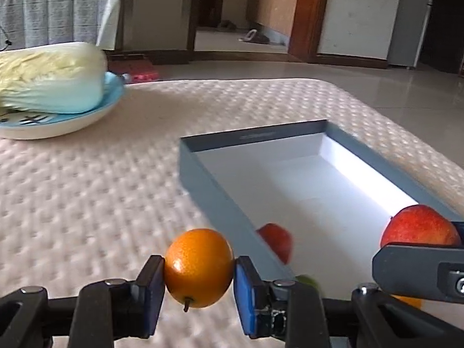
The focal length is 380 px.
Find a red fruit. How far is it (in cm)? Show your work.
Location: (284, 239)
Edges: (266, 223), (291, 254)
Span in the image = √((291 - 266)² + (254 - 223)²) = 40 px
Real span ≈ 2.7 cm
Distance from the camera = focal length · real span / span in the image = 380 · 2.7 / 40 = 25.6 cm
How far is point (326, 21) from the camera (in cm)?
250.9
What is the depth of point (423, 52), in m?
3.419
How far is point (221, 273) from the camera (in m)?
0.145
